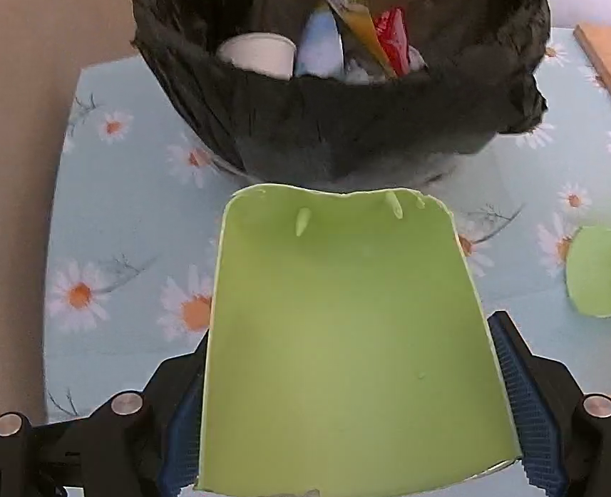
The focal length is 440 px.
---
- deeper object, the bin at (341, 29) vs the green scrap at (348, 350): the bin
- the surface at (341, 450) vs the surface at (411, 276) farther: the surface at (411, 276)
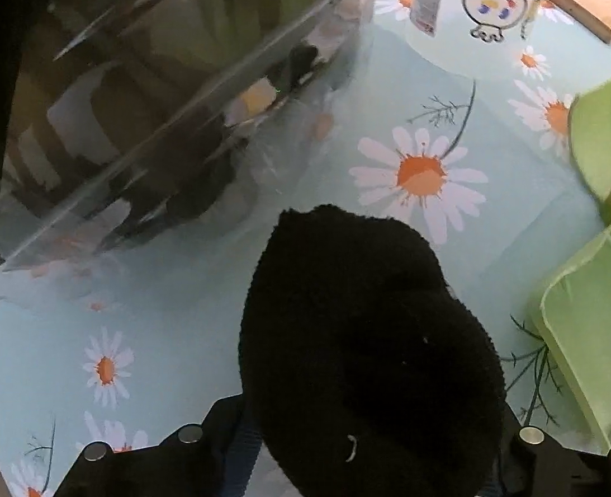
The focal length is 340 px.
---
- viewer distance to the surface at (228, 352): 13.6 centimetres
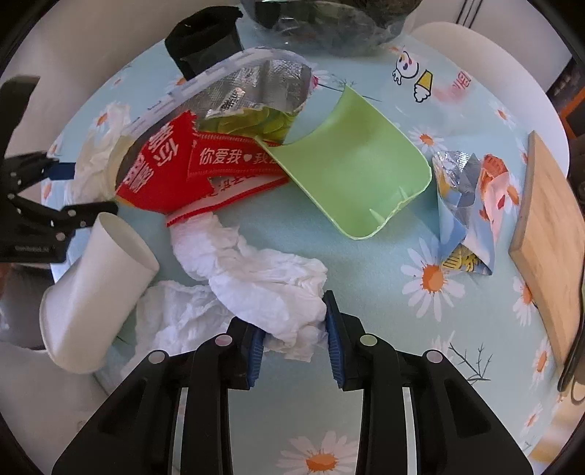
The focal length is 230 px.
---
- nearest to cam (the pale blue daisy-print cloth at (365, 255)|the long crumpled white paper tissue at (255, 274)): the long crumpled white paper tissue
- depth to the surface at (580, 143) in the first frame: 36.5 centimetres
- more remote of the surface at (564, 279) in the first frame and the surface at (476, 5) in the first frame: the surface at (564, 279) in the first frame
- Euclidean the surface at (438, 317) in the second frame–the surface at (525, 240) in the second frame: 10.2 centimetres
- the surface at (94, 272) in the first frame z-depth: 32.9 centimetres
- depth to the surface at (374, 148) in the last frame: 12.5 centimetres
